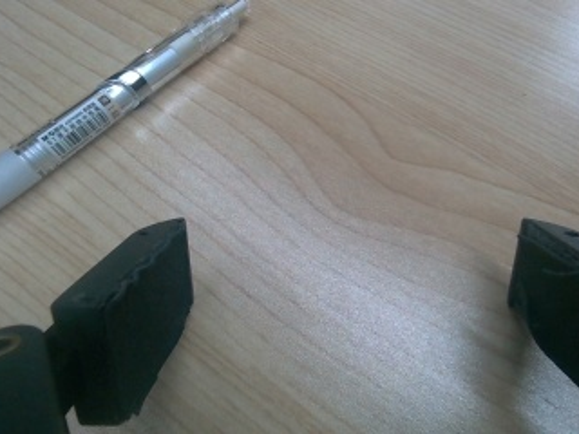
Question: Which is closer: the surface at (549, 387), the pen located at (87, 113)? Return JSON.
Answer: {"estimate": "surface at (549, 387)"}

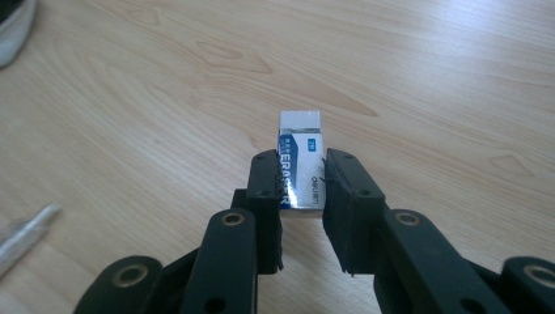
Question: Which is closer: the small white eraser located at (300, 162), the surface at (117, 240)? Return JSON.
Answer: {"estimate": "small white eraser located at (300, 162)"}

